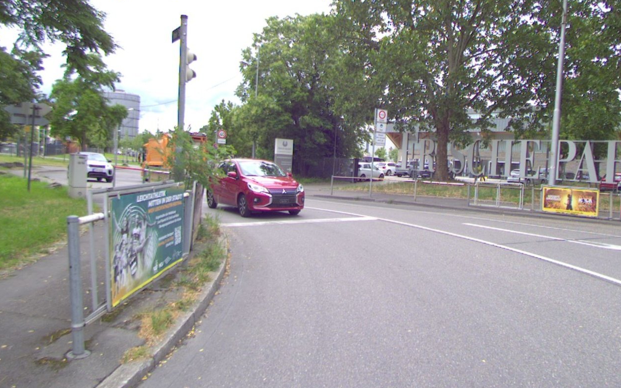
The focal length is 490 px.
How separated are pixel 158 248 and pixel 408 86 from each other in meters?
22.8

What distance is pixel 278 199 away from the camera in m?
12.4

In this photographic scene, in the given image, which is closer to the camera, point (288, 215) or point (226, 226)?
point (226, 226)

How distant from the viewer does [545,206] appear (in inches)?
688

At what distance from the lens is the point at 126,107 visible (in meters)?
61.4

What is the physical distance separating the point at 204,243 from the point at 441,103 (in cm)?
2260

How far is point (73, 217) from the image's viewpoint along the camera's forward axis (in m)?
3.48

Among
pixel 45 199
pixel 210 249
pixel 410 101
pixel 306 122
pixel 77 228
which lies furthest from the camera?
pixel 306 122

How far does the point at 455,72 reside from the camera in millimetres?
25219

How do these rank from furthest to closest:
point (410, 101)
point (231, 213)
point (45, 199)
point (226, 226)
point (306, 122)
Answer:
1. point (306, 122)
2. point (410, 101)
3. point (231, 213)
4. point (45, 199)
5. point (226, 226)

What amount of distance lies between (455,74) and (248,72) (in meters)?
18.7

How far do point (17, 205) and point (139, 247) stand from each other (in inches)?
273

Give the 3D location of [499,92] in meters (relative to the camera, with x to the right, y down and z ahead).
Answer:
(10.78, -5.58, 27.53)

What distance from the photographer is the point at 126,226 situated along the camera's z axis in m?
4.19

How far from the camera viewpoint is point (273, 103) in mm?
34533

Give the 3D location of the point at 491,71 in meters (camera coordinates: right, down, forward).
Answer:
(9.15, -5.96, 24.41)

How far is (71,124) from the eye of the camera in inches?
2258

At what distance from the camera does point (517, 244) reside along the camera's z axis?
887 centimetres

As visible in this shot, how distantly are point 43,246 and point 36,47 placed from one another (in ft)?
16.8

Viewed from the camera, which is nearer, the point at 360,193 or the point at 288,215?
the point at 288,215

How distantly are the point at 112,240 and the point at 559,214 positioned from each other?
1655cm

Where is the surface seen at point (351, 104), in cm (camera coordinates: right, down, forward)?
(216, -444, 2516)

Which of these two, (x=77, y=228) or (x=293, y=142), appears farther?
(x=293, y=142)
